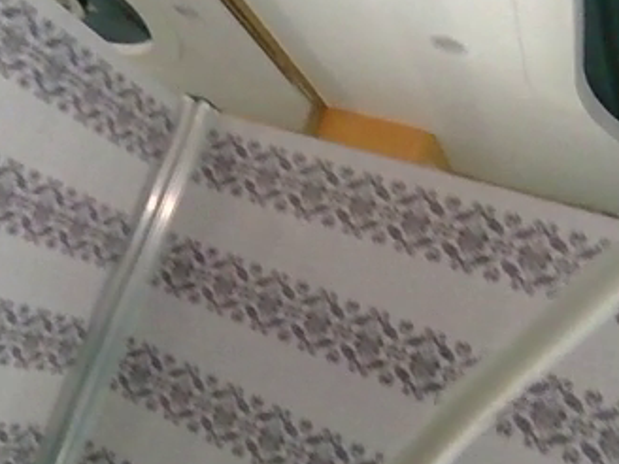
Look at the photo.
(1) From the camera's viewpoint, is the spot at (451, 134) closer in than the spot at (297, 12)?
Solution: no
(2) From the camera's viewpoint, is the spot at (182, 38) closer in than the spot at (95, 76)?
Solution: no
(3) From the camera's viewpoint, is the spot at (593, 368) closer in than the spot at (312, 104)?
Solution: yes
